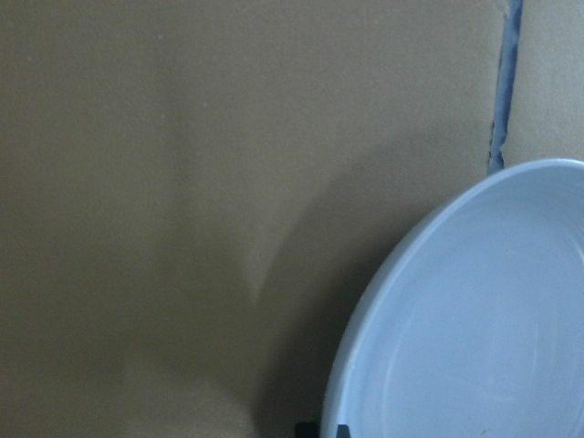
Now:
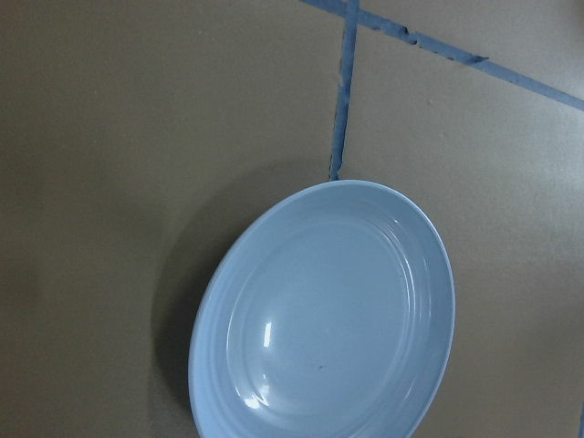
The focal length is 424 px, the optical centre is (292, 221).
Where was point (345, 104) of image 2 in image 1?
[513, 45]
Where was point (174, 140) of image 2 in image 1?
[275, 111]
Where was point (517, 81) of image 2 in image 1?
out of view
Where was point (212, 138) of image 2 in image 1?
[329, 104]
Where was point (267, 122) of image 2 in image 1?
[407, 77]
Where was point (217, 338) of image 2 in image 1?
[347, 408]
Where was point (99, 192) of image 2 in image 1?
[168, 197]
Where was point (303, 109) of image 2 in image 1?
[456, 55]
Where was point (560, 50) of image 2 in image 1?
out of view
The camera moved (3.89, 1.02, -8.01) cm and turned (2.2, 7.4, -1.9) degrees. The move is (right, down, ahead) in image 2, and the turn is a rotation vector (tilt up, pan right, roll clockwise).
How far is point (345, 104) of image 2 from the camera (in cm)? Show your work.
Same point in image 1: (513, 45)
Lens distortion: small
With the camera's turn undone = (513, 45) rotated by (-2.2, -7.4, 1.9) degrees = (450, 79)
Parallax in x = 450 - 345 = 105 px
Pixels from centre = 450 - 292 = 158 px
Depth = (focal length × move right - pixels from centre × move ahead) / parallax = (424 × 3.89 - 158 × (-8.01)) / 105 = (1649.36 - (-1265.58)) / 105 = 2914.94 / 105 = 27.8 cm
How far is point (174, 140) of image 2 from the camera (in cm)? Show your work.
Same point in image 1: (275, 111)
Lens distortion: small
With the camera's turn undone = (275, 111) rotated by (-2.2, -7.4, 1.9) degrees = (223, 126)
Parallax in x = 223 - 174 = 49 px
Pixels from centre = 223 - 292 = -69 px
Depth = (focal length × move right - pixels from centre × move ahead) / parallax = (424 × 3.89 - (-69) × (-8.01)) / 49 = (1649.36 - 552.69) / 49 = 1096.67 / 49 = 22.4 cm
